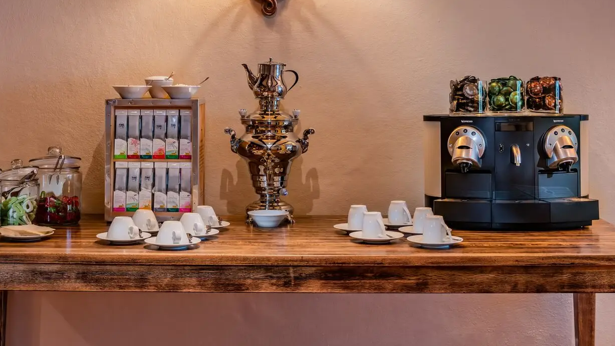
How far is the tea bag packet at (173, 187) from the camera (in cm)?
241.4
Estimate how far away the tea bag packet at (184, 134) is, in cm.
241.6
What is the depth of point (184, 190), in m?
2.41
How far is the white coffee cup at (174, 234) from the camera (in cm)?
202.3
